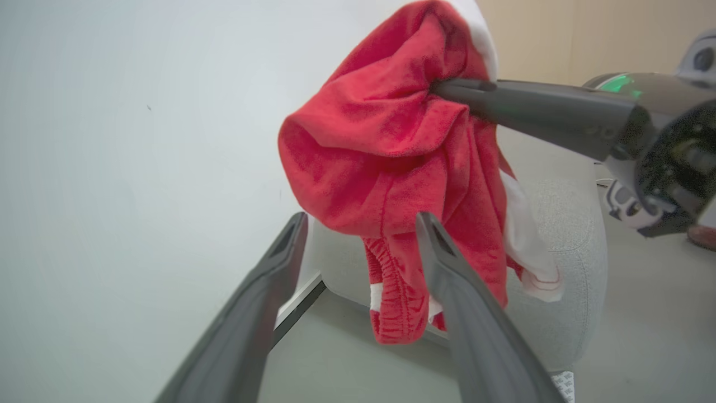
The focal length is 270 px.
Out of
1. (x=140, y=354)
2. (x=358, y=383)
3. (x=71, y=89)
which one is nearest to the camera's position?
(x=71, y=89)

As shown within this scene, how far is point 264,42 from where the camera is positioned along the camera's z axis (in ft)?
1.917

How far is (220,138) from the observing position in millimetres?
522

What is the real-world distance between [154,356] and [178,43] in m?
0.527

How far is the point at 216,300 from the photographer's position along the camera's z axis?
54.0 cm

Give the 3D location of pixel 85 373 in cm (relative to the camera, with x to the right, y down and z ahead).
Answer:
(-39.3, 22.9, 36.6)

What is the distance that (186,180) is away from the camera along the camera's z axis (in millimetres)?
474

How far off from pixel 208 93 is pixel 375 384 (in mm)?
665

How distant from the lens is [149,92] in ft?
1.349

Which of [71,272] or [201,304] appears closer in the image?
[71,272]

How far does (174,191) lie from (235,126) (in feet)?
0.586

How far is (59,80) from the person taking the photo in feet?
1.049

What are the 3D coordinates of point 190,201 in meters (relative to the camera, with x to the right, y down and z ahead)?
(-0.302, -0.023, 0.484)

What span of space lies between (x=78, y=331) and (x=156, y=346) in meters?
0.119

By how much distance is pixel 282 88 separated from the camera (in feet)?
2.105

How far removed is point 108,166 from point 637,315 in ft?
3.232

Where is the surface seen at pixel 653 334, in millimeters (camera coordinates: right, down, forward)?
(574, 235, 495)

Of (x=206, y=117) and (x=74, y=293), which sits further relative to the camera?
(x=206, y=117)

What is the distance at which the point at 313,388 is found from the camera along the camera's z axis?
1.866ft

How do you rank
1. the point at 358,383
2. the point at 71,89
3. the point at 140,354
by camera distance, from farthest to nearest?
the point at 358,383 → the point at 140,354 → the point at 71,89

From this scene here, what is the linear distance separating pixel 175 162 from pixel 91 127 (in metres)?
0.119

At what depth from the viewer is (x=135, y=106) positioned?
39.7cm

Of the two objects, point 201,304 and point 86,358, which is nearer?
point 86,358
